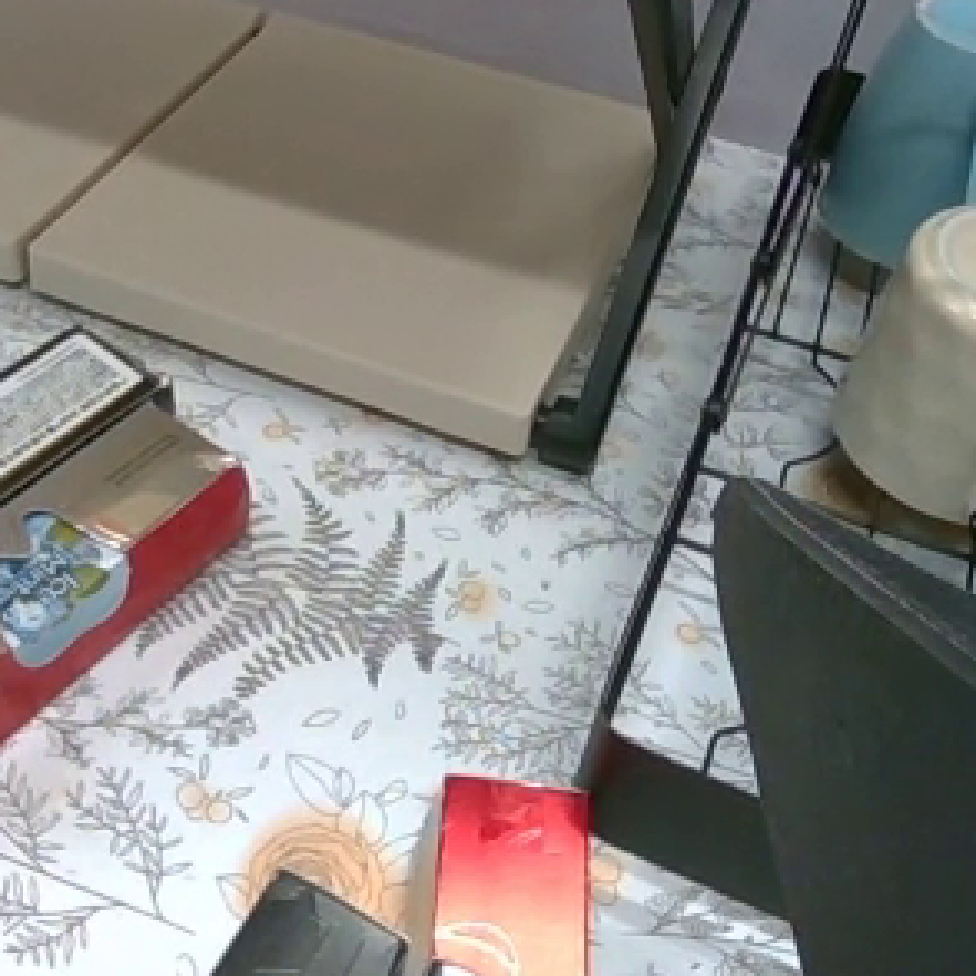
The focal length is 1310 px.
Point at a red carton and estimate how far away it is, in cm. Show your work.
Pixel: (506, 934)
Opposite edges: (429, 951), (589, 951)
Apparent span = 589 - 429 = 160 px
Physical span ≈ 4.1 cm
Depth = focal length × physical span / apparent span = 1310 × 4.1 / 160 = 33.6 cm
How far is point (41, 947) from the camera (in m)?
0.37
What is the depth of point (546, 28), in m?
0.68
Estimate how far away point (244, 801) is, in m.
0.41
